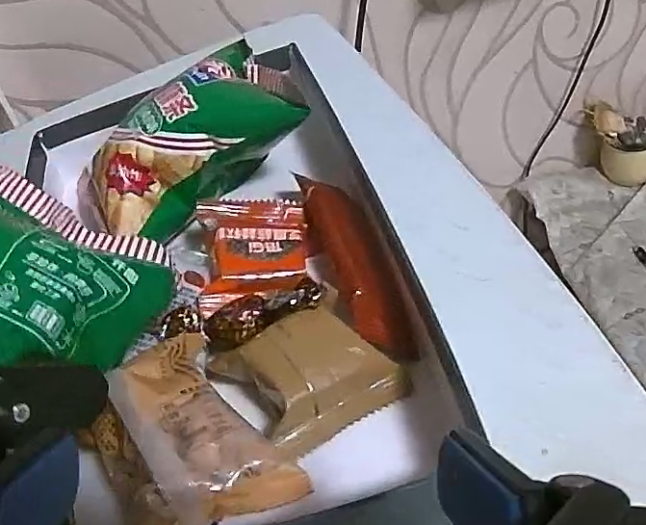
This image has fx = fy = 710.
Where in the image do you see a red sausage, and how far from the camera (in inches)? (358, 268), 11.6 in
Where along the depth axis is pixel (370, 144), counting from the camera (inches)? 15.7 in
